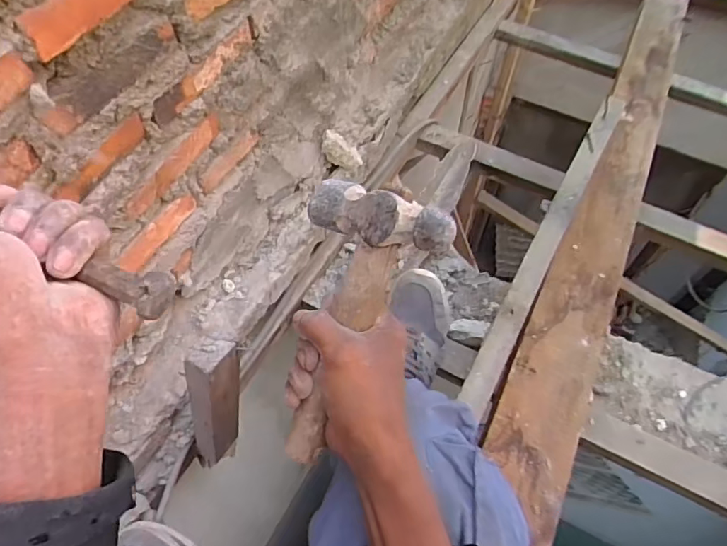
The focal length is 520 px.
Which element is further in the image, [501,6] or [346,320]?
[501,6]

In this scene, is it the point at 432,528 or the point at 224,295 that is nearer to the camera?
the point at 432,528

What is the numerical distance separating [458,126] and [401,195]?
1450 mm

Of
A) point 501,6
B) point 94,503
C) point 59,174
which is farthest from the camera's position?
point 501,6

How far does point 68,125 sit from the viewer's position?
1.658 feet

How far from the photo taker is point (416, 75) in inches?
43.87

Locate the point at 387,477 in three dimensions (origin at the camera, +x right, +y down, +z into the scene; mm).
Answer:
(16, 138, 353)

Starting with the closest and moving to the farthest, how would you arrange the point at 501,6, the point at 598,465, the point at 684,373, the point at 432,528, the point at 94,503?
the point at 94,503 < the point at 432,528 < the point at 684,373 < the point at 598,465 < the point at 501,6

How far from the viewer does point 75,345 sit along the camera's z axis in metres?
0.261

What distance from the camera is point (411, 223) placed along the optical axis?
0.356 metres

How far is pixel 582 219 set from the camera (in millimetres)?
932

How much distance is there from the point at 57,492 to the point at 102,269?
11.3cm

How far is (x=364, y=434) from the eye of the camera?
0.357 m

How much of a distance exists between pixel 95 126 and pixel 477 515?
509 millimetres

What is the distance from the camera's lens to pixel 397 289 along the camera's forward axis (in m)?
0.898

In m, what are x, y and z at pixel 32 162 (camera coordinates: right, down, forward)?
(-0.307, -0.102, 0.484)

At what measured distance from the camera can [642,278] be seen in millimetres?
2401

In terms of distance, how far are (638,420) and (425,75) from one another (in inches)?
31.83

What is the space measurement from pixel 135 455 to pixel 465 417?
48.1cm

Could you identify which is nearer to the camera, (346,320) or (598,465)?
(346,320)

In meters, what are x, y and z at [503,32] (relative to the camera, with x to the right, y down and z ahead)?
(0.389, -0.668, 1.456)

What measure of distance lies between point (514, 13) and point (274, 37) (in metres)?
1.100

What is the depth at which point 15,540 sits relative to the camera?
236mm
